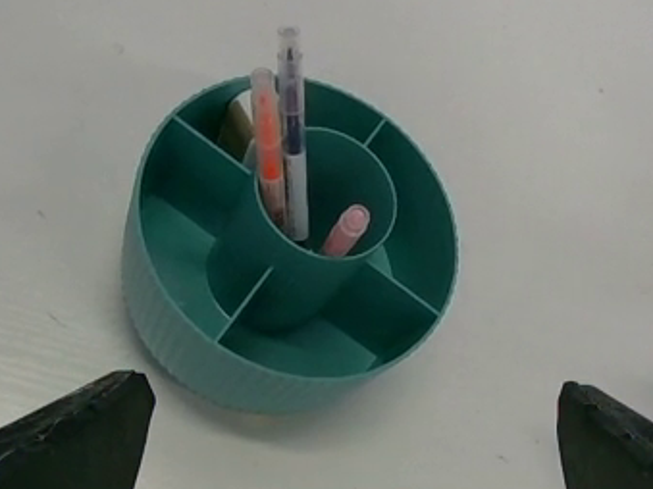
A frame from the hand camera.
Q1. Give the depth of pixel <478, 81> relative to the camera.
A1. About 21.4in from the camera.

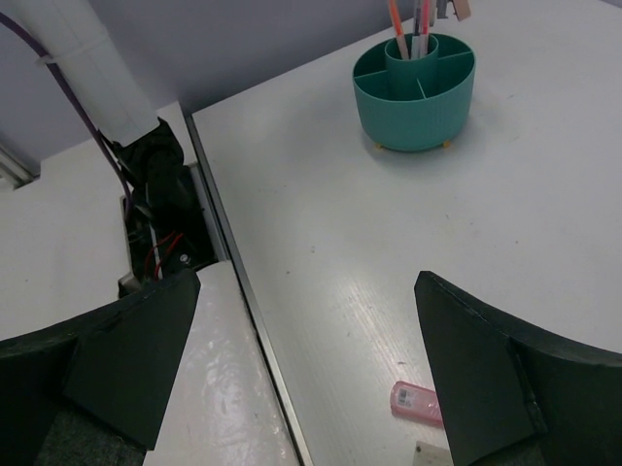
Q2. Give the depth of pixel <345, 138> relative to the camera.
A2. About 22.0in from the camera.

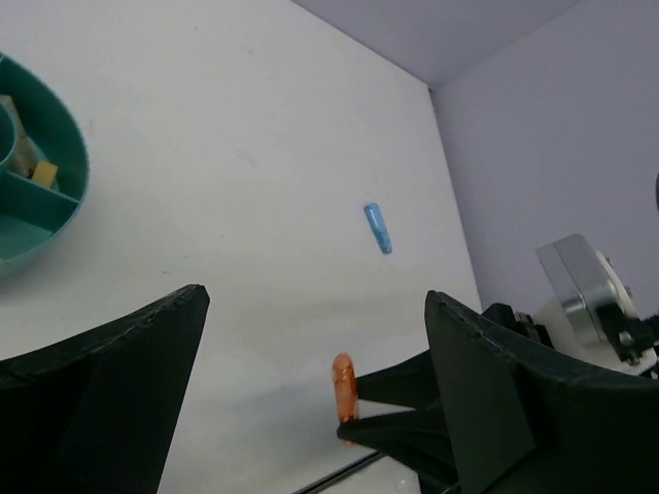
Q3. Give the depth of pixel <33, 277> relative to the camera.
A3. About 12.3in from the camera.

